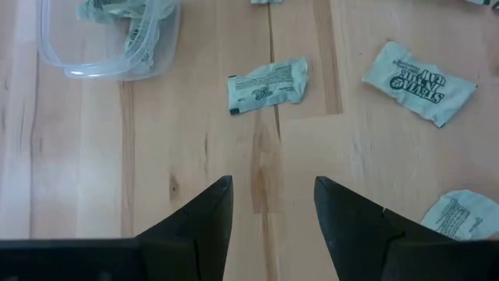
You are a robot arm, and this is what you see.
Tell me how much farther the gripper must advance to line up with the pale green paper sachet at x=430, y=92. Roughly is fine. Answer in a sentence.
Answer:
In the pointing direction, the distance still to close between the jaws and the pale green paper sachet at x=430, y=92 is 0.06 m.
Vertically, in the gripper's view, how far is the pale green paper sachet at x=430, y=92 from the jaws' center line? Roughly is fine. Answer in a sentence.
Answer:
In gripper coordinates, the vertical delta from the gripper's pointing axis to the pale green paper sachet at x=430, y=92 is 0.03 m up.
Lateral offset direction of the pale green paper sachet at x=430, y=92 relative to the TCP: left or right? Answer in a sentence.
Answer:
With respect to the fingers, the pale green paper sachet at x=430, y=92 is located on the right.
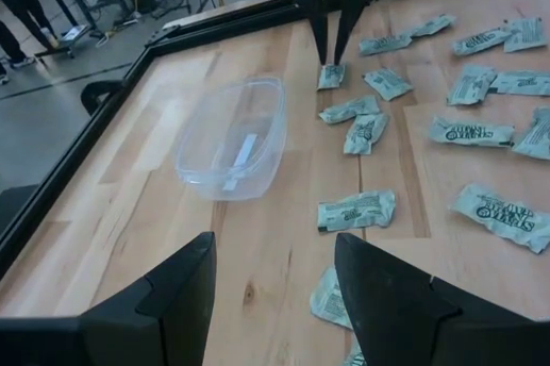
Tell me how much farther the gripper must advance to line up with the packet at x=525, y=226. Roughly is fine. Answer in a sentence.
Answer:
In the pointing direction, the distance still to close between the jaws and the packet at x=525, y=226 is 0.10 m.
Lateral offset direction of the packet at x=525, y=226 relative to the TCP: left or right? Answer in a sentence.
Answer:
With respect to the fingers, the packet at x=525, y=226 is located on the right.
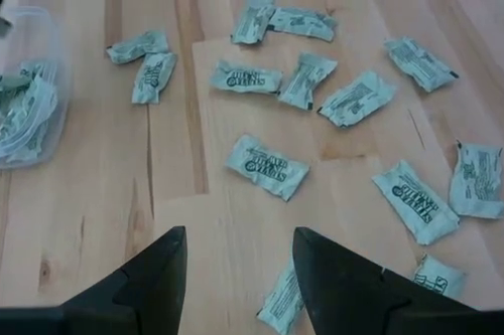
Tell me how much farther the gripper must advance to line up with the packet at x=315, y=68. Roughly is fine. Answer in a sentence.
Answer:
In the pointing direction, the distance still to close between the jaws and the packet at x=315, y=68 is 0.20 m.
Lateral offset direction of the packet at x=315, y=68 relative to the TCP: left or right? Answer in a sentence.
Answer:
With respect to the fingers, the packet at x=315, y=68 is located on the right.
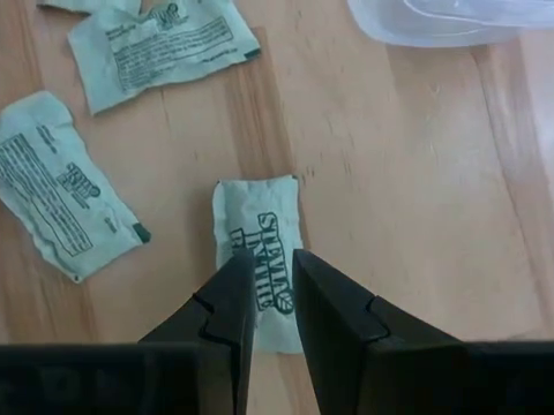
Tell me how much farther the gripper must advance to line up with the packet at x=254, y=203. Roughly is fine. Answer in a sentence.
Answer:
In the pointing direction, the distance still to close between the jaws and the packet at x=254, y=203 is 0.02 m.
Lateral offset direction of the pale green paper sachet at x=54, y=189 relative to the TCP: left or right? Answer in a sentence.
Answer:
With respect to the fingers, the pale green paper sachet at x=54, y=189 is located on the left.
